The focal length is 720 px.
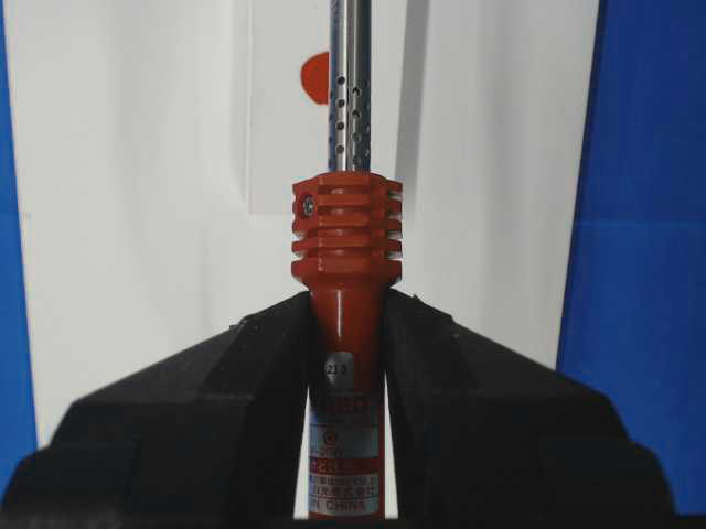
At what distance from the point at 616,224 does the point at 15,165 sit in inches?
9.59

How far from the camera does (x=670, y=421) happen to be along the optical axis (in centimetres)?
35.0

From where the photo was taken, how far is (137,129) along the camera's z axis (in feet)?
0.86

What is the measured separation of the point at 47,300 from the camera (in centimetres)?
27.3

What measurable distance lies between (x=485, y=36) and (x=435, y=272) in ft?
0.32

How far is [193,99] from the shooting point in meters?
0.26

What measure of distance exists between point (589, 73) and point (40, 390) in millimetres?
254

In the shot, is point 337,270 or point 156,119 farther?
point 156,119

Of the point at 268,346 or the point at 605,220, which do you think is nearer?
the point at 268,346

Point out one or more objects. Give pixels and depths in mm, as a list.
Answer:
- iron (343, 254): 148 mm

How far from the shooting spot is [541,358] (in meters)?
0.32

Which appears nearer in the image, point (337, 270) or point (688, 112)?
point (337, 270)

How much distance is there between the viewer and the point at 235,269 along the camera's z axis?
0.28 m

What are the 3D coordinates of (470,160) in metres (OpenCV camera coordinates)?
(0.049, -0.046, 0.291)

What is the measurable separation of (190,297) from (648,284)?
0.665 ft

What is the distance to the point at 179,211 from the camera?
0.27 meters

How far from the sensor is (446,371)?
0.09 meters

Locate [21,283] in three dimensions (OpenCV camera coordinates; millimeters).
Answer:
(-123, 3, 270)
